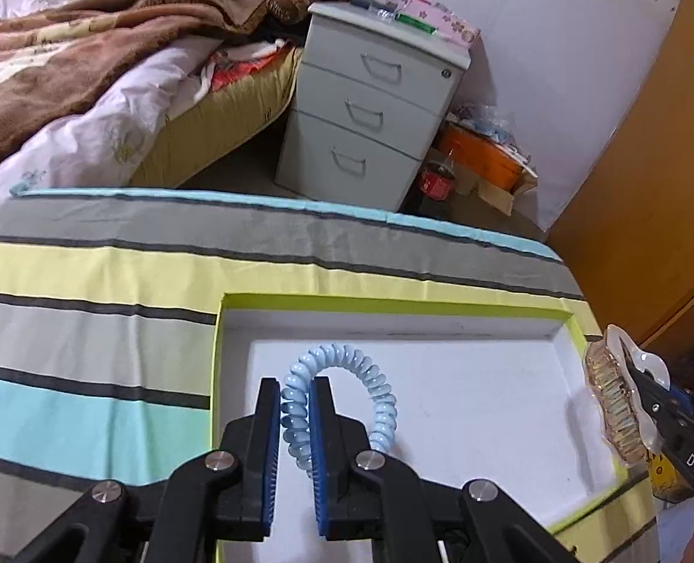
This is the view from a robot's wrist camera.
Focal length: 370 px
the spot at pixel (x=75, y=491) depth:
4.6 inches
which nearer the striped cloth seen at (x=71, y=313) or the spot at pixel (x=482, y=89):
The striped cloth seen at (x=71, y=313)
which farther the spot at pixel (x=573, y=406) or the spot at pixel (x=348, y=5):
The spot at pixel (x=348, y=5)
